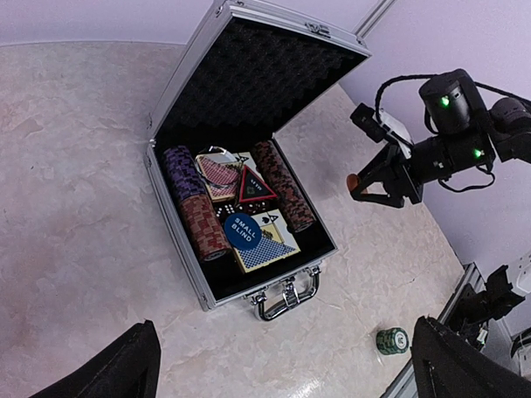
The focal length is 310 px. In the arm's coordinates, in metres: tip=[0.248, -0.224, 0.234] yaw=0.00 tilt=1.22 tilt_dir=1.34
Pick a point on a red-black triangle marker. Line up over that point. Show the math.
Red-black triangle marker: pixel (253, 190)
Spot straight below the gripper: (158, 375)
Offset right in the image: about 0.075 m
Offset up in the image: about 0.233 m
Image right, in the arm's axes = (cos(yaw), sin(yaw)) = (cos(0.00), sin(0.00)) = (1.000, 0.000)
Image up, in the arm's axes = (-sin(yaw), cos(yaw)) = (0.000, 1.000)
Move = offset right * image right + offset up * image up = 0.075 * (1.000, 0.000) + 0.233 * (0.000, 1.000) = (0.075, 0.233) m
Target = tip + move = (0.248, -0.224) + (0.075, 0.233) = (0.323, 0.009) m
Length of the move = sqrt(0.075^2 + 0.233^2) = 0.245 m
Lined up already (within 0.02 m)? 0.245 >= 0.02, so no
